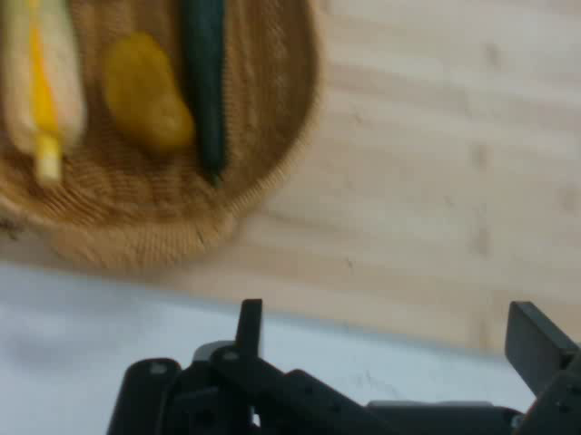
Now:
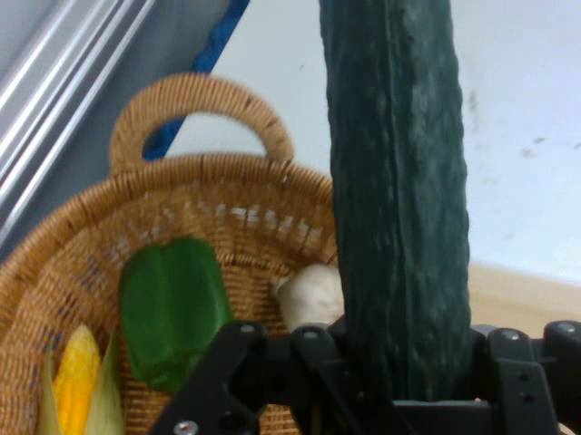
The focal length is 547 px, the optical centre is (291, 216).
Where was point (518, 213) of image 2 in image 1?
out of view
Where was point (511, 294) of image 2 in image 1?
out of view
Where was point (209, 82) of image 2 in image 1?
out of view
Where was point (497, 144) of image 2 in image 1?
out of view
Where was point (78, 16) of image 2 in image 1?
out of view
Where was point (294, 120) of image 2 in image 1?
out of view
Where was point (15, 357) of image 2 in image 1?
out of view
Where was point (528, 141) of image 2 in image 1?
out of view
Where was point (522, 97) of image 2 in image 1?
out of view
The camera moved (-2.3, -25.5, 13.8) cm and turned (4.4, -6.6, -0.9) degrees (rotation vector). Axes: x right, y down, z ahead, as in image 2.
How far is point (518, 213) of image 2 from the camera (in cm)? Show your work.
In image 1: out of view, so can't triangulate
Depth by eye ≈ 40.6 cm
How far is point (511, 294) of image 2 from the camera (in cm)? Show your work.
In image 1: out of view, so can't triangulate
Depth by eye ≈ 37.8 cm
